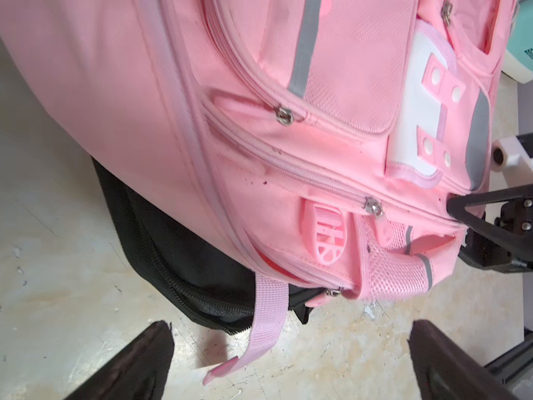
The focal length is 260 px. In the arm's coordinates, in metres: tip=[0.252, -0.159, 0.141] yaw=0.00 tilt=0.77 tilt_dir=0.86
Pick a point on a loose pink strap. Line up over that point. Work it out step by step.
Loose pink strap: at (268, 317)
Where the gripper would land: (200, 274)
Error right in the image ≈ 0.023 m
Error up in the image ≈ -0.014 m
Image right, in the arm's axes = (cos(yaw), sin(yaw)) = (cos(0.00), sin(0.00)) = (1.000, 0.000)
Image up, in the arm's axes = (-sin(yaw), cos(yaw)) = (0.000, 1.000)
Move = error right × image right + error up × image up = 0.023 × (1.000, 0.000) + (-0.014) × (0.000, 1.000) = (0.023, -0.014) m
Target = tip + move = (0.252, -0.159) + (0.023, -0.014) = (0.275, -0.173) m
Length of the move = √(0.023² + (-0.014)²) = 0.027 m
Lined up before the move (within 0.02 m)? 0.027 ≥ 0.02, so no
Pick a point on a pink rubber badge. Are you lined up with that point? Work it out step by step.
Pink rubber badge: at (327, 236)
Where the gripper would land: (200, 274)
Error right in the image ≈ 0.051 m
Error up in the image ≈ 0.032 m
Image right, in the arm's axes = (cos(yaw), sin(yaw)) = (cos(0.00), sin(0.00)) = (1.000, 0.000)
Image up, in the arm's axes = (-sin(yaw), cos(yaw)) = (0.000, 1.000)
Move = error right × image right + error up × image up = 0.051 × (1.000, 0.000) + 0.032 × (0.000, 1.000) = (0.051, 0.032) m
Target = tip + move = (0.252, -0.159) + (0.051, 0.032) = (0.303, -0.127) m
Length of the move = √(0.051² + 0.032²) = 0.060 m
Lined up (within 0.02 m)? 0.060 ≥ 0.02, so no
